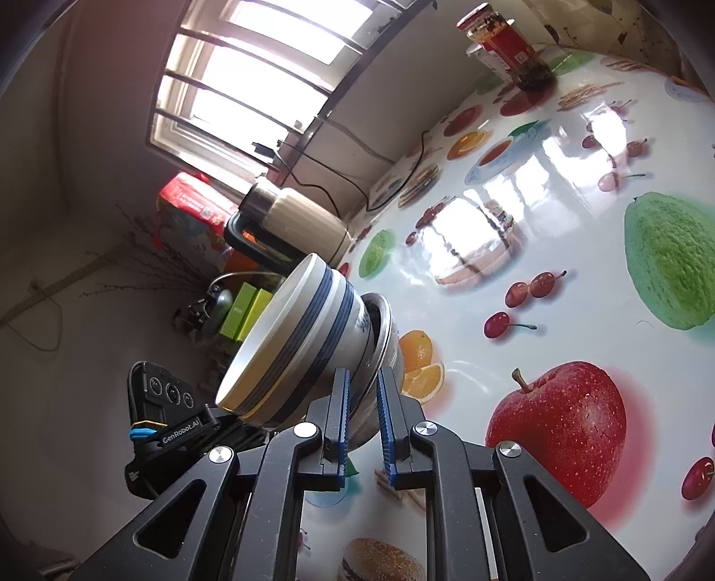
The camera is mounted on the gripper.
What's the as-the-crow-flies distance from pixel x=311, y=76 to pixel x=395, y=141?
(a) 0.164 metres
(b) 0.096 metres
(c) 0.280 metres
c
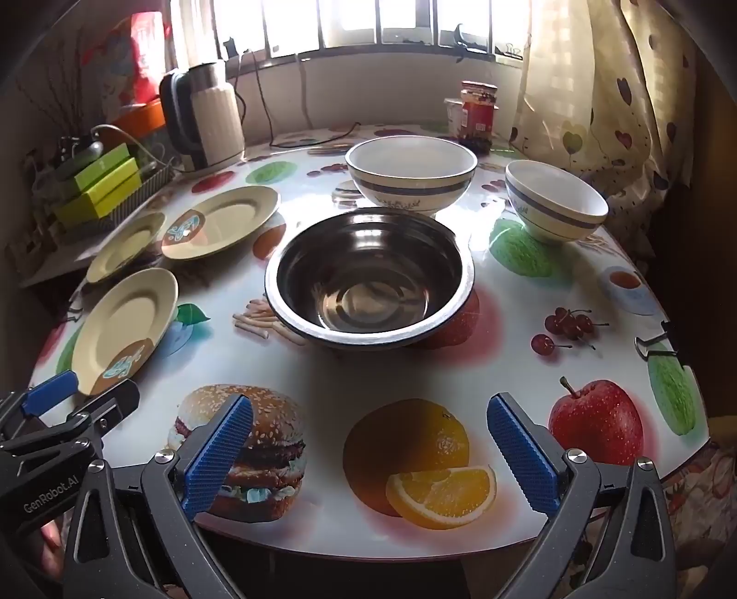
What's the as-the-crow-flies distance from pixel x=374, y=302 to pixel x=385, y=222?
(a) 0.063 metres
(b) 0.101 metres
a
